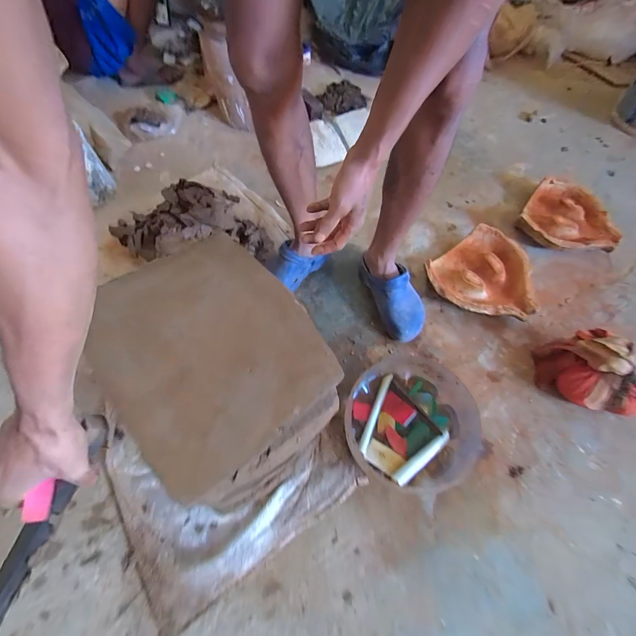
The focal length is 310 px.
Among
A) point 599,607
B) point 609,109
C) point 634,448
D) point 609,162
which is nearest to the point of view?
point 599,607

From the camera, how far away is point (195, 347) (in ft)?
1.342

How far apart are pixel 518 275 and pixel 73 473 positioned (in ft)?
3.103

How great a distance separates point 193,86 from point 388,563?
1.618m

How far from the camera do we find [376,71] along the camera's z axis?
4.026 feet

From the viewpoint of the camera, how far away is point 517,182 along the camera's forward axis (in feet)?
3.333

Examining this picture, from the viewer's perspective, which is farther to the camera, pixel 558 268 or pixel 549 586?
pixel 558 268

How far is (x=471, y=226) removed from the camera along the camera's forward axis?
93.8 centimetres

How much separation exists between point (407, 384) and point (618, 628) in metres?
0.512

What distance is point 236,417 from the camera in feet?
1.246

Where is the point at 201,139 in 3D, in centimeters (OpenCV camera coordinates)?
(-40.9, -63.0, 113.6)

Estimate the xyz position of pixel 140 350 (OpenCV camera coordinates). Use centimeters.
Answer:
(-22.6, 4.2, 40.9)

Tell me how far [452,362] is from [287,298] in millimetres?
485

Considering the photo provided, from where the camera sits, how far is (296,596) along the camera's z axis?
21.37 inches

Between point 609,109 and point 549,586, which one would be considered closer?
point 549,586

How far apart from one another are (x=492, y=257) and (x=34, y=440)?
950 mm

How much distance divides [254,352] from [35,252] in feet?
0.771

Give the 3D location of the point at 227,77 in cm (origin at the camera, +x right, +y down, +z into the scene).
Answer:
(-27.9, -75.0, 100.1)

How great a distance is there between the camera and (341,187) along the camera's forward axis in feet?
1.374

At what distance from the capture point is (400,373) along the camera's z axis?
69.6 cm

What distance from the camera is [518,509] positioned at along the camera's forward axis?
23.22 inches

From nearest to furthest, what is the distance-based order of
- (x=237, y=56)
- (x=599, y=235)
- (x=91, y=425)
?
(x=91, y=425) → (x=237, y=56) → (x=599, y=235)

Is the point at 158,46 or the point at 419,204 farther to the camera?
the point at 158,46
